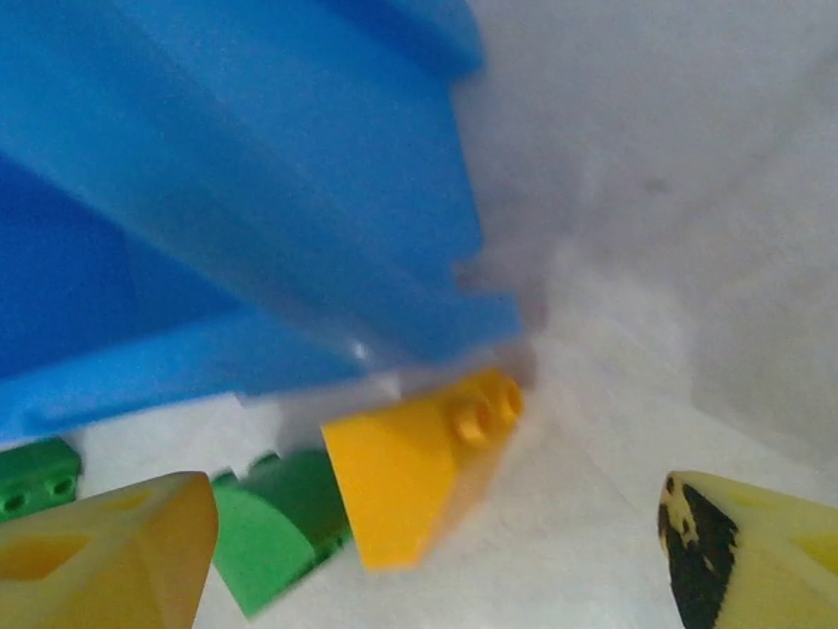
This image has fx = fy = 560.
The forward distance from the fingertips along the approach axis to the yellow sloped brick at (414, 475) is 11 millimetres.
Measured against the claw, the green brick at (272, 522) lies left.
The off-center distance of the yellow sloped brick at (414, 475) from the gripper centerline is 4 millimetres to the left.
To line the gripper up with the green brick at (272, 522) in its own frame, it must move 29 millimetres down.
